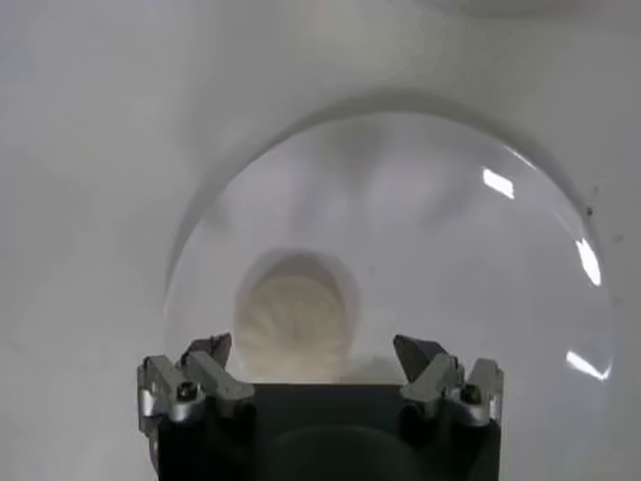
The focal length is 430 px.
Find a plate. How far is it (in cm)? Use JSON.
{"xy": [441, 228], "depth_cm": 31.1}
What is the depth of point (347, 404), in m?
0.15
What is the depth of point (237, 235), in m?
0.29
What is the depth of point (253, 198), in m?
0.29
